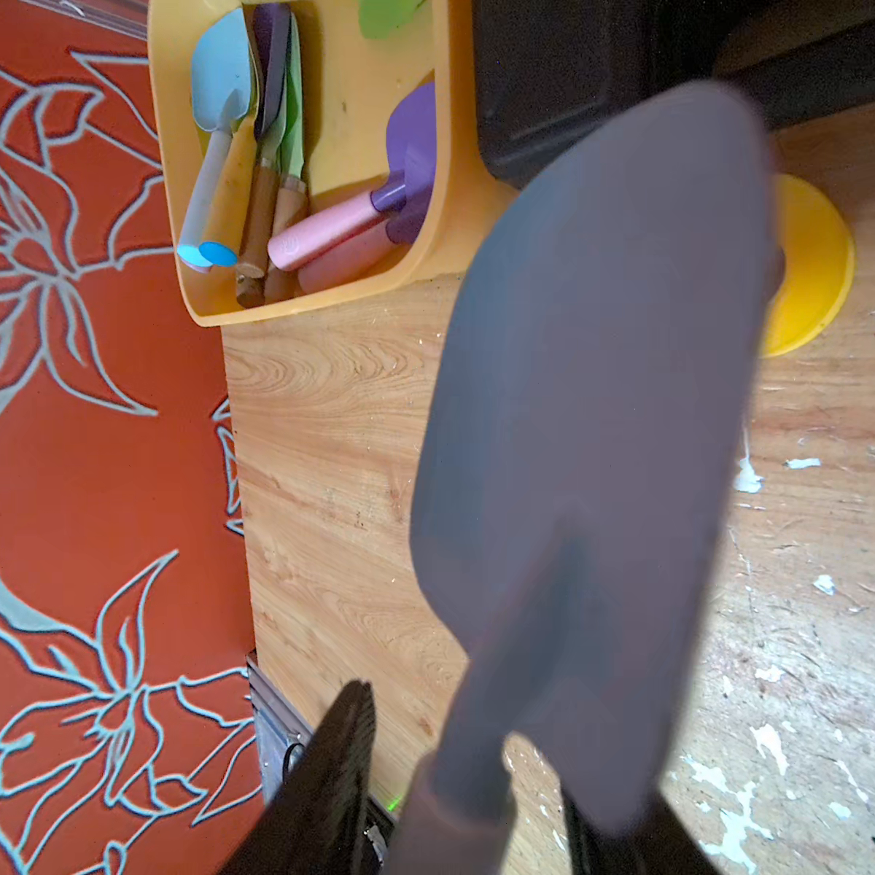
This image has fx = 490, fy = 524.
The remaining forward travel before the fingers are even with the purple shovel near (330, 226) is 289 mm.
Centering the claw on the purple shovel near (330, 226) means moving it 96 mm to the left and 53 mm up.
